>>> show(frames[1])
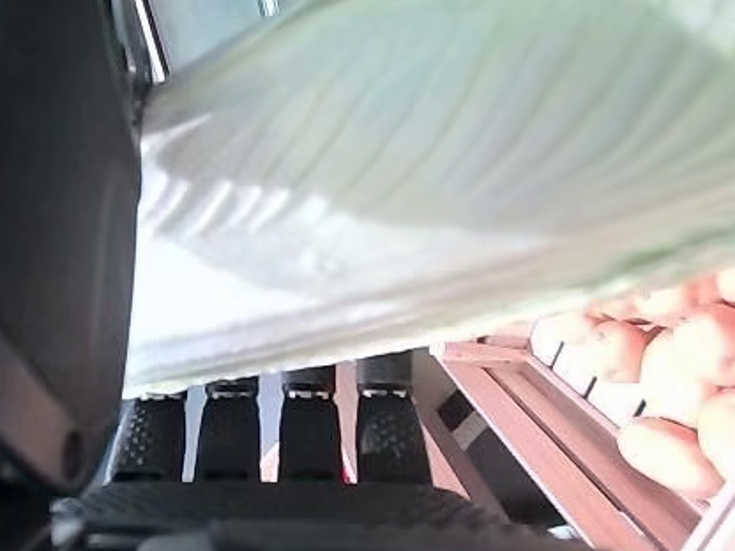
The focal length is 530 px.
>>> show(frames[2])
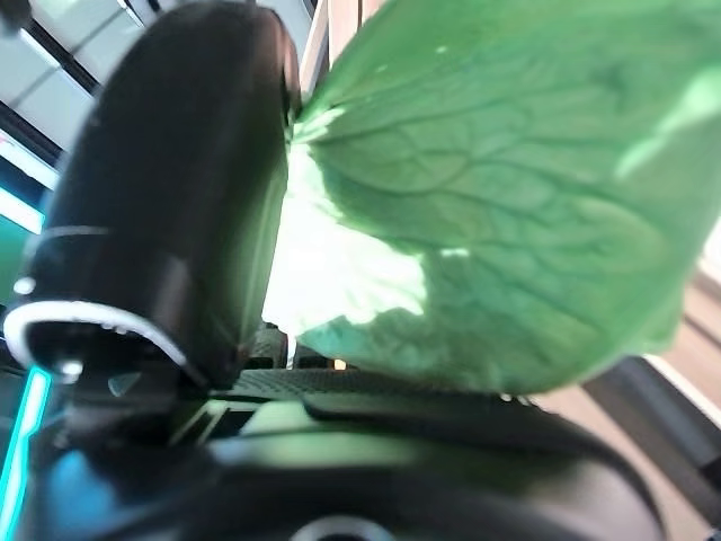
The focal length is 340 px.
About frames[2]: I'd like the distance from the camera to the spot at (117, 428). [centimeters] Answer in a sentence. Relative to the camera, the spot at (117, 428) sits at a depth of 4.7cm.
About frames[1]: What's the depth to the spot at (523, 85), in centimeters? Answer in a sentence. The z-distance from the camera to the spot at (523, 85) is 9.9cm.
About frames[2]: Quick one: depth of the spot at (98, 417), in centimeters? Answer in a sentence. Looking through the camera, the spot at (98, 417) is about 4.6cm away.
